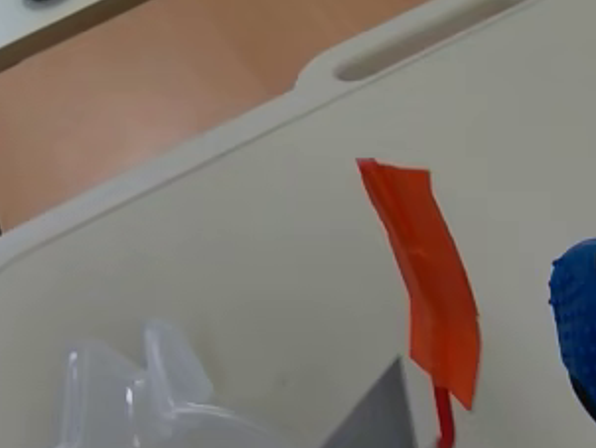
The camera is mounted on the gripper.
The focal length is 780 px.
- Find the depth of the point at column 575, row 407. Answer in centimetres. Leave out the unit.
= 24.9
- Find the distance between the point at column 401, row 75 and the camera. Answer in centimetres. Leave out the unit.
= 35.1
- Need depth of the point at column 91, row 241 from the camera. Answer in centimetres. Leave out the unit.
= 33.5
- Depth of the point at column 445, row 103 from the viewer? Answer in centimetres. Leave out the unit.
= 33.7
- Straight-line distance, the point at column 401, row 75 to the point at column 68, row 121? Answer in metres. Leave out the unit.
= 0.455
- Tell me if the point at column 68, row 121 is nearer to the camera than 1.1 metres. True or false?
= true
